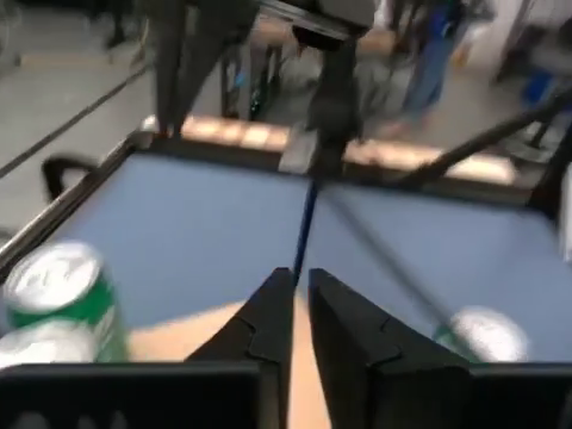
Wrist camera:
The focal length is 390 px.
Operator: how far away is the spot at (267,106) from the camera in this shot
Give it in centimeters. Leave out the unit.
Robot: 258.4
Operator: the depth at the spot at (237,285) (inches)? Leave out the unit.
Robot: 18.8
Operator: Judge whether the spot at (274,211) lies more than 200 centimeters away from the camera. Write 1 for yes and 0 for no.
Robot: 0
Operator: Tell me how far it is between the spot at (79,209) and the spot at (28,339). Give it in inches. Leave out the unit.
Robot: 16.6
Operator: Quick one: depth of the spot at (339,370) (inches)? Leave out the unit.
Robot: 3.0
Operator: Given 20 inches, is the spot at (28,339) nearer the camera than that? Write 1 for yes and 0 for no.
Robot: 1
